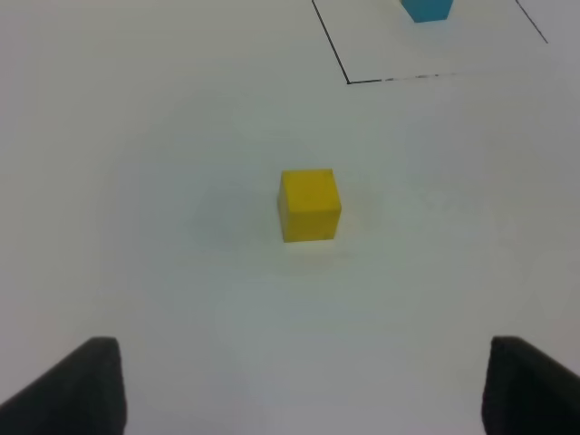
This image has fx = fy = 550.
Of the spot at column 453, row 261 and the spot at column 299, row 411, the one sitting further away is the spot at column 453, row 261.
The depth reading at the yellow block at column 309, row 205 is 37.0 cm.
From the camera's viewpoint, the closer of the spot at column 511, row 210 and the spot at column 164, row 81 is the spot at column 511, row 210.
